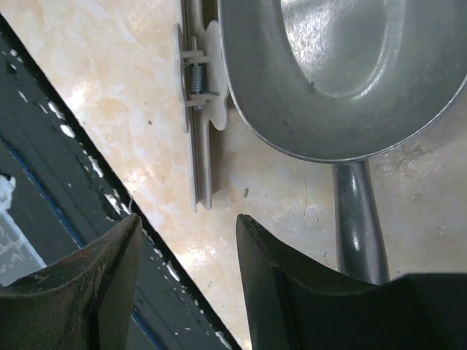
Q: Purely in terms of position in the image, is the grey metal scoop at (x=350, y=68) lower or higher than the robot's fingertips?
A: Higher
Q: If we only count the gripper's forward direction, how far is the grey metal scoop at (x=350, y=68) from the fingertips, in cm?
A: 4.7cm
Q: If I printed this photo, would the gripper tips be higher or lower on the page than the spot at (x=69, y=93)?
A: Lower
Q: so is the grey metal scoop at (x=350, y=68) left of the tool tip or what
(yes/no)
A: No
